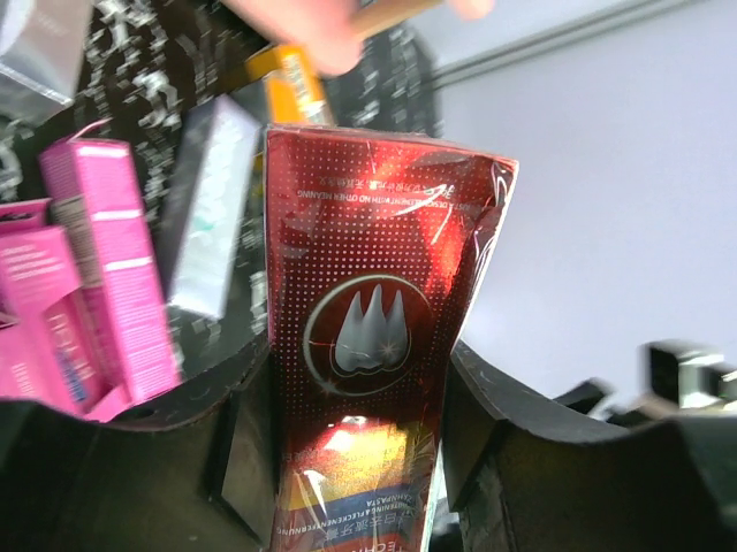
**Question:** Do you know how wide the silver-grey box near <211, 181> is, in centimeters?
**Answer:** 5.5 cm

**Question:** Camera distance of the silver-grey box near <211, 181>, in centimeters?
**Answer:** 32.9 cm

